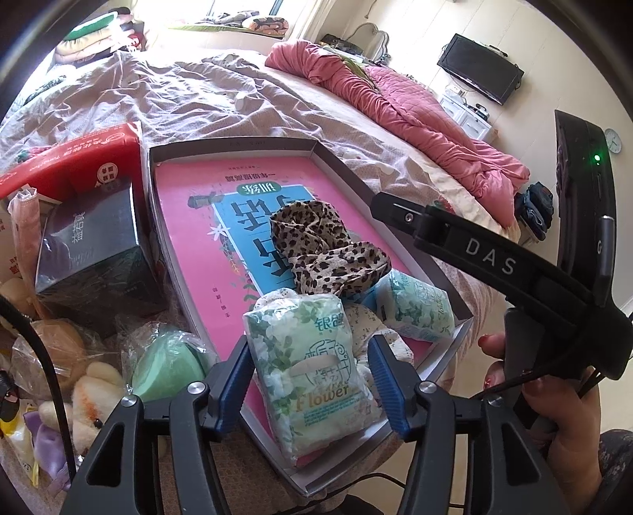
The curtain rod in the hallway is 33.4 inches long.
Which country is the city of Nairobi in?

Nairobi is in Kenya.

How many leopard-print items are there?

Just one

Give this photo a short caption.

Gripper over a tray of small items on a bed

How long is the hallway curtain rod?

The hallway curtain rod is 33.4 inches long.

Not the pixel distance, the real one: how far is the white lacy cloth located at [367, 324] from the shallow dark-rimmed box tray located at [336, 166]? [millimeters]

approx. 217 mm

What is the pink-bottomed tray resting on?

The bed

